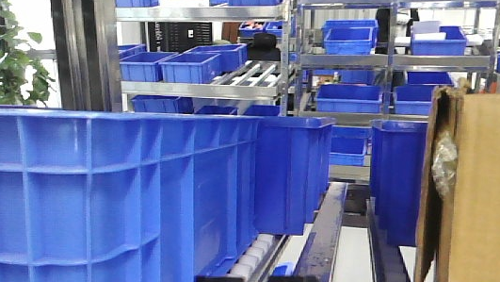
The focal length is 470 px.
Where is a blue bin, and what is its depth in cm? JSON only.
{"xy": [398, 140], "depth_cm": 61.6}
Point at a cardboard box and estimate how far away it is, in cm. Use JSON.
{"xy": [491, 231], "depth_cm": 30.4}
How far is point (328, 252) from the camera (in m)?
0.521
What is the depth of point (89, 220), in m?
0.253
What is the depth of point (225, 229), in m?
0.511
